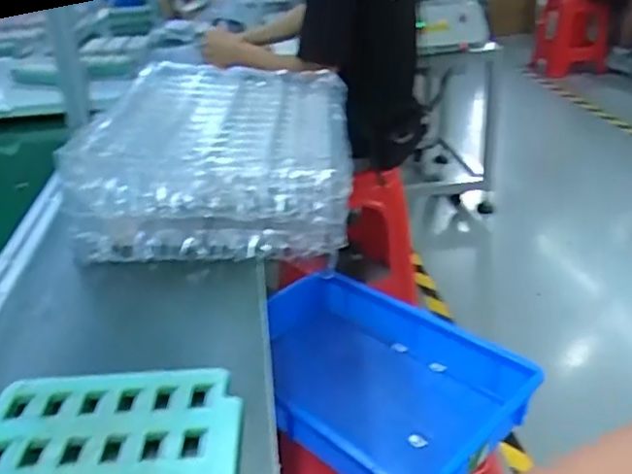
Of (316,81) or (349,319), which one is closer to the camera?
(349,319)

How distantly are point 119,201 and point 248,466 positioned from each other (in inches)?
15.68

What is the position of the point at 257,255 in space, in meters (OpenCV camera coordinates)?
(-0.074, 0.024, 0.788)

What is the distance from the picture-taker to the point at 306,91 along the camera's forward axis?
1.16 metres

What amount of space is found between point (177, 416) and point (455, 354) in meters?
0.53

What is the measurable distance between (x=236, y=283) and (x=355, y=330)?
34.4 centimetres

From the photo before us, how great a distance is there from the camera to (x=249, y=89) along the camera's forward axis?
116.2 cm

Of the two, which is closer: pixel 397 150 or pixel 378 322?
pixel 378 322

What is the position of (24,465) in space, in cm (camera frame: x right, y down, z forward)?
(-22.9, 18.0, 49.0)

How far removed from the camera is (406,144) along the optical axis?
1668mm

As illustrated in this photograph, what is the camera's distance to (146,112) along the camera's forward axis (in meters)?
1.02

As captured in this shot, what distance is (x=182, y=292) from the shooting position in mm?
804

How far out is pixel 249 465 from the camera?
19.57 inches

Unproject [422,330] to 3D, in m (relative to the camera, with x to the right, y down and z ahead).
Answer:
(0.165, 0.145, 0.966)

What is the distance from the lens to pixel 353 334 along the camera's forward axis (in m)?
1.06

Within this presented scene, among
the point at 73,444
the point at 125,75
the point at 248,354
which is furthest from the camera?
the point at 125,75

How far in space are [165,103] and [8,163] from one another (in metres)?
0.56

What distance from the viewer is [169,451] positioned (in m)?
0.50

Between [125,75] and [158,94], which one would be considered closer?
[158,94]

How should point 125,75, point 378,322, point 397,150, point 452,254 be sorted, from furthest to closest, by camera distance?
point 452,254, point 397,150, point 125,75, point 378,322

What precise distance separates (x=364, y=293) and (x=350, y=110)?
0.71m

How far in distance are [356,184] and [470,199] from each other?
1008mm

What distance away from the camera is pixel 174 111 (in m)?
1.07
